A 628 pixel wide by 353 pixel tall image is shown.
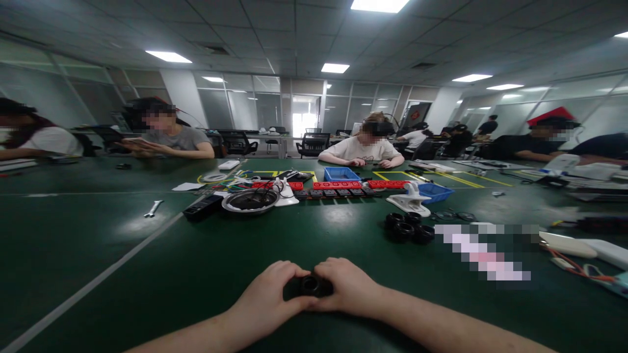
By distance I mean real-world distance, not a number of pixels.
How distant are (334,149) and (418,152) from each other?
238.1cm

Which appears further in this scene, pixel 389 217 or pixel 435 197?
pixel 435 197

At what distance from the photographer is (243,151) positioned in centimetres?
266.9

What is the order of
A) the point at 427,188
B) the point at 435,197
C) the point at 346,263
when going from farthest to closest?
the point at 427,188
the point at 435,197
the point at 346,263

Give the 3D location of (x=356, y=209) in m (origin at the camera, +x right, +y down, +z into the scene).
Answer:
(0.149, 0.136, 0.504)

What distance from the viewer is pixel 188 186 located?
630 millimetres

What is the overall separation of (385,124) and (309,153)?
1765mm

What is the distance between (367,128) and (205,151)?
3.847 ft

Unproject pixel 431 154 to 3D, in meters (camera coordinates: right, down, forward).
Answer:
(2.409, -0.663, 3.078)

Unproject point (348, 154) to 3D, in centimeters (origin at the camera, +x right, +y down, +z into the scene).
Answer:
(28.5, -25.2, 117.2)

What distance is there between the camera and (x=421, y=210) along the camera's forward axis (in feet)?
1.630

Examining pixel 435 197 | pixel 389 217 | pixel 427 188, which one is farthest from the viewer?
pixel 427 188

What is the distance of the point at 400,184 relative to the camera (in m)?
0.638

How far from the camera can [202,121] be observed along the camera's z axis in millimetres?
5085

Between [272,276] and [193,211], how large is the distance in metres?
0.326

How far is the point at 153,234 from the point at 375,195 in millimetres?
671

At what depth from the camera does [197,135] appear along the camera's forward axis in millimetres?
1125

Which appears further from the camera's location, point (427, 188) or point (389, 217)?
point (427, 188)

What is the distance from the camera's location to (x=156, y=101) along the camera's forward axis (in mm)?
947

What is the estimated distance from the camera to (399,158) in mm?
1129

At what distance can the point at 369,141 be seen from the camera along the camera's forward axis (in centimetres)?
106.2

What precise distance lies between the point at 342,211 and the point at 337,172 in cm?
36.6
